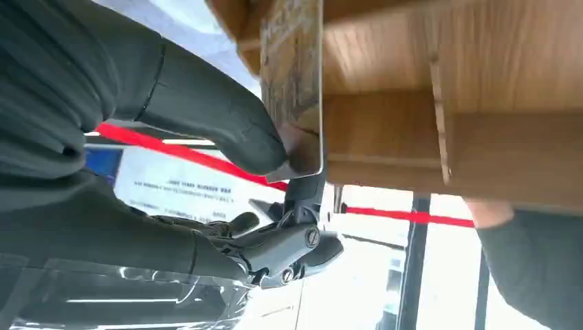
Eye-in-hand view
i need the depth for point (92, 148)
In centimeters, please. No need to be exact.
588
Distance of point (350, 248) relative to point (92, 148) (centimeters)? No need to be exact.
533
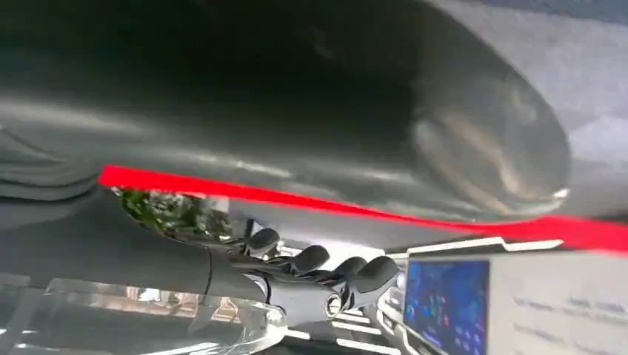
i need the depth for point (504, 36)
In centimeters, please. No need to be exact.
113
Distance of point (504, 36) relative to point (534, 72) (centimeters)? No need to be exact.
28
